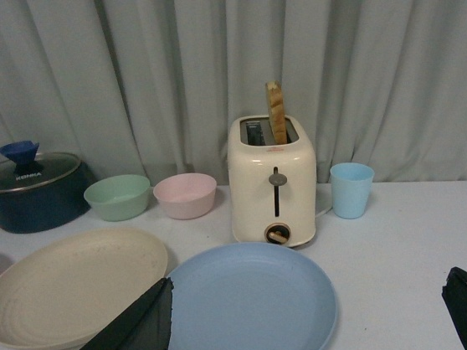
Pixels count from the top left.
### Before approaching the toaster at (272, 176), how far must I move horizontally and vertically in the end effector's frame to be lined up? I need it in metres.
left 0.004 m; down 0.120 m

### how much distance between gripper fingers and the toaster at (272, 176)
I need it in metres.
roughly 0.350 m

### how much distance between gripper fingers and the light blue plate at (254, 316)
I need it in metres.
roughly 0.331 m

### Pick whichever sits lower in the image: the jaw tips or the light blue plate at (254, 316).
the light blue plate at (254, 316)

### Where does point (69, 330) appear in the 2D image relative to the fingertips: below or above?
below

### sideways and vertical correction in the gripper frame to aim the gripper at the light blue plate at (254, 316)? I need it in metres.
left 0.026 m; down 0.254 m

